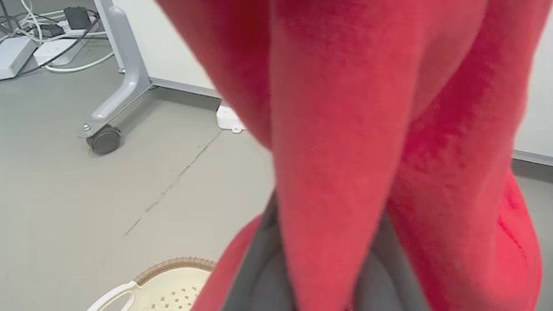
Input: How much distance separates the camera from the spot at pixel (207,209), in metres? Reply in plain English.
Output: The camera is separated from the spot at pixel (207,209) by 0.780 m.
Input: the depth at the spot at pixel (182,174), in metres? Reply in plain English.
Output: The spot at pixel (182,174) lies at roughly 0.848 m from the camera.
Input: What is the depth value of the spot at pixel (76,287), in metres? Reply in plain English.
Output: From where the picture was taken, the spot at pixel (76,287) is about 0.691 m away.
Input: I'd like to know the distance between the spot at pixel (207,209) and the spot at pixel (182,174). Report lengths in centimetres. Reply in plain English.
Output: A string stretched from the spot at pixel (207,209) to the spot at pixel (182,174) would measure 10.9 cm.
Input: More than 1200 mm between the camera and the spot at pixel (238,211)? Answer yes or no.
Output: no
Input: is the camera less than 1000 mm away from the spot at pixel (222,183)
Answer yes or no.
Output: yes
